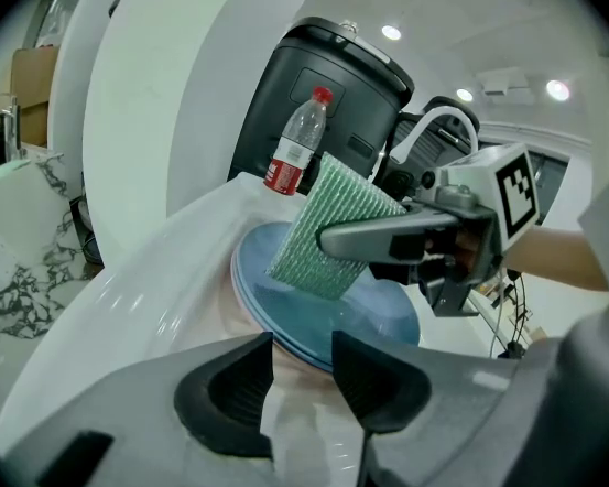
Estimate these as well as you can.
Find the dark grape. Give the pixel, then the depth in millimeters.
I can't find the dark grape in this picture.
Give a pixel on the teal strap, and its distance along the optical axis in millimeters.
This photo doesn't show any teal strap.
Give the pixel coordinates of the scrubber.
(311, 260)
